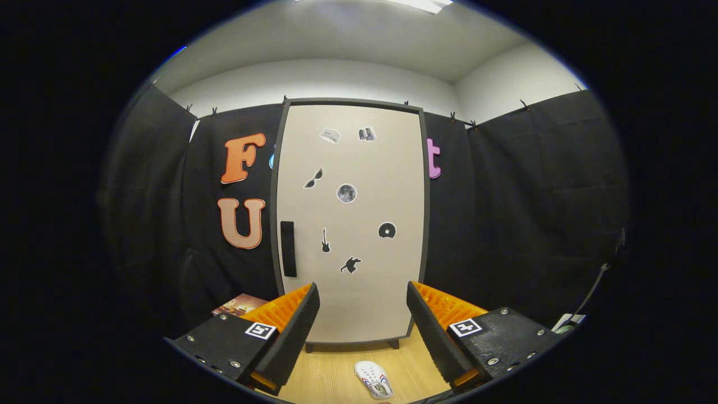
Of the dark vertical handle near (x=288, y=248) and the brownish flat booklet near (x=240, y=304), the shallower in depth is the dark vertical handle.
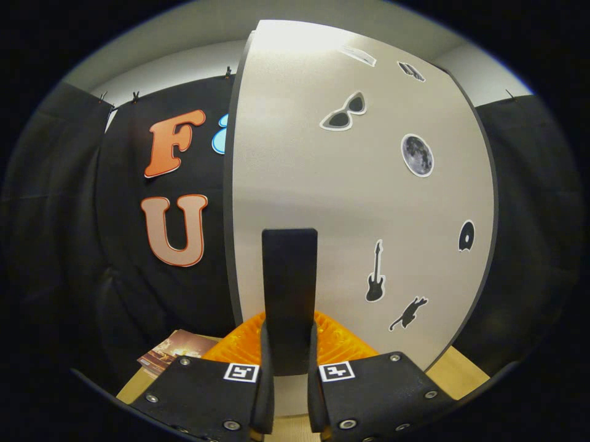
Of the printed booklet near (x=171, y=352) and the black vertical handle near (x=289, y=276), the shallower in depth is the black vertical handle.
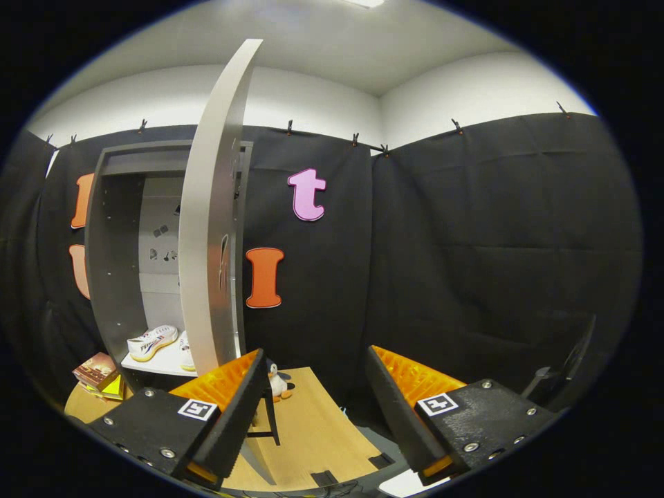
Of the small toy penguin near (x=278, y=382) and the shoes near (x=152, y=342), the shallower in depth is the shoes.
